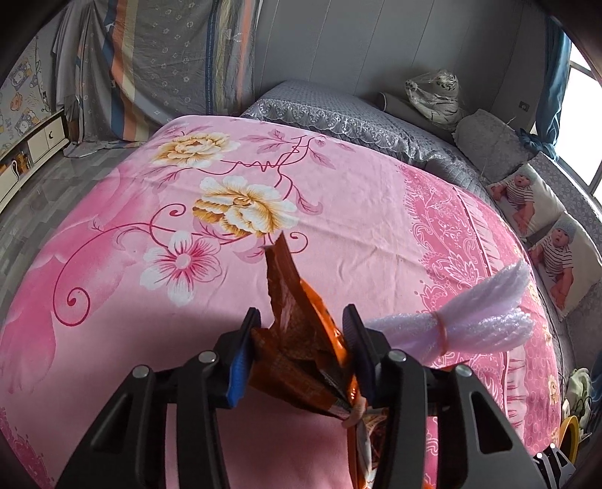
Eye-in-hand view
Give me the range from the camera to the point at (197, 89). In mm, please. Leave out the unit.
1160
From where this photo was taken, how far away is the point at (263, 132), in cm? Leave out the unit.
31.9
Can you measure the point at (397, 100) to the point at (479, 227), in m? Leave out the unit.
1.692
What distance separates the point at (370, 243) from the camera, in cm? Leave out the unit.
21.3
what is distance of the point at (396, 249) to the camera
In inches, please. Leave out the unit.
8.5
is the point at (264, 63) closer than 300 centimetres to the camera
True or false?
true
